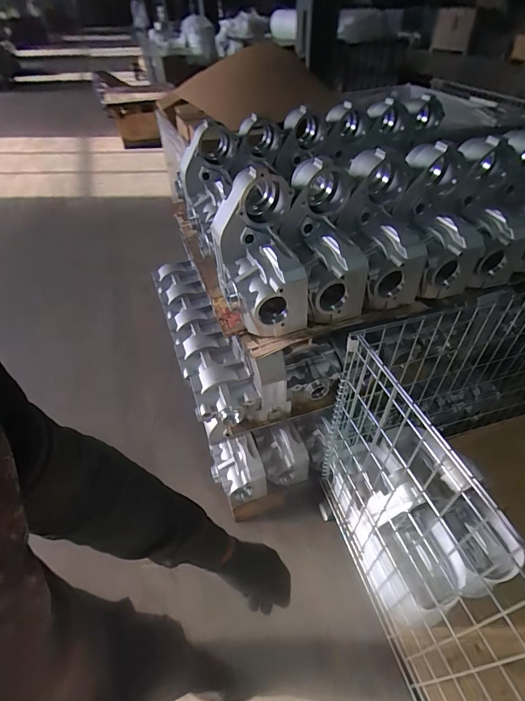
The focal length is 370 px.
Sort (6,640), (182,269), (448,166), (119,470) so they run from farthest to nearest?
1. (182,269)
2. (448,166)
3. (119,470)
4. (6,640)

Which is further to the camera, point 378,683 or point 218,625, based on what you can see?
point 218,625

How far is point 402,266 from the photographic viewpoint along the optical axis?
87.7cm

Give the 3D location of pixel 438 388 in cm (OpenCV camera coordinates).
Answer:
(56.2, 12.2, 117.4)

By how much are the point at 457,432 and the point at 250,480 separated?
82.0 cm

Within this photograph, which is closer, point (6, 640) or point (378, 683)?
point (6, 640)

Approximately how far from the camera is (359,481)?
1.188m

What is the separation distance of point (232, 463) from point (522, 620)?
92.9 cm

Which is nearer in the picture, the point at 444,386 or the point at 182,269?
the point at 444,386

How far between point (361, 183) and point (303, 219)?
16.6 cm

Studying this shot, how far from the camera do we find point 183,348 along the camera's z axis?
3.949ft

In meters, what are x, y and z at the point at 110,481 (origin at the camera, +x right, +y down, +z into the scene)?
(-0.170, 0.146, 0.409)

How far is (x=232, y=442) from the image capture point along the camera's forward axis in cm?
131.7

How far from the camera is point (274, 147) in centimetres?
121.8

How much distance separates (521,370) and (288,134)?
42.96 inches

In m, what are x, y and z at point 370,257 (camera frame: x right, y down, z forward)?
(0.272, -0.235, 0.927)

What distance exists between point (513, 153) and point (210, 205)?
2.825 feet

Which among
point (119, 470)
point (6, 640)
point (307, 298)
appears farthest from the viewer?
point (307, 298)

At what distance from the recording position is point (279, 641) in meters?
1.066

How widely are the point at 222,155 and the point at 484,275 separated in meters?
0.929

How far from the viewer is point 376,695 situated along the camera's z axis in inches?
39.54

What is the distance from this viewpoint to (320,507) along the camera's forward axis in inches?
53.05

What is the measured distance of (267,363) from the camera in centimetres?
103.2
